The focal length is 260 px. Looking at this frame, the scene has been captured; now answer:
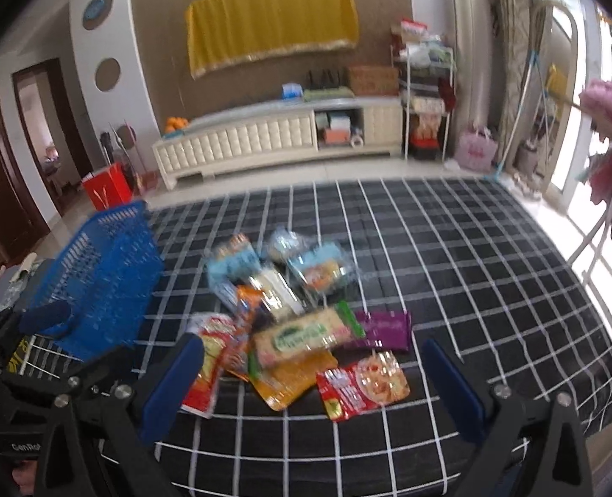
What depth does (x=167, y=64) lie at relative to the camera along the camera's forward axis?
1341 millimetres

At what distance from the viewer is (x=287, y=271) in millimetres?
369

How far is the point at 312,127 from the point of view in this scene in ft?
4.84

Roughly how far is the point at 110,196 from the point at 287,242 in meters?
1.93

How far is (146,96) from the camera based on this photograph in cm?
145.3

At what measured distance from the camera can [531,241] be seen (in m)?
0.35

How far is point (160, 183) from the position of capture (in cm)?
181.2

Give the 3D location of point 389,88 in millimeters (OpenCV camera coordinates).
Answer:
(509, -1006, 1342)

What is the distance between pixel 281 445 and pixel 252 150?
161.5 cm

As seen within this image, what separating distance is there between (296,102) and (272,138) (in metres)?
0.27

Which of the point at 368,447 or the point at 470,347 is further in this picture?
the point at 470,347

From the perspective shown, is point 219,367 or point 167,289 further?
point 167,289

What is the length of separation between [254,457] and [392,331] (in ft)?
0.66

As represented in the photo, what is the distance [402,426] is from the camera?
19.4 centimetres

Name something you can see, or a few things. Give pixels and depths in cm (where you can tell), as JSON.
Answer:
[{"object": "orange packet", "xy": [288, 378], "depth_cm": 24.4}, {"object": "red-and-yellow pouch", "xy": [208, 367]}, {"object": "green-labelled pack", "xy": [303, 337], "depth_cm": 26.7}]

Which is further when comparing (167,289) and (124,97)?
(124,97)

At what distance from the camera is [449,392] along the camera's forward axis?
0.243 feet

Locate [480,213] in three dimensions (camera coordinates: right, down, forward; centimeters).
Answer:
(33.8, -7.2, 41.9)
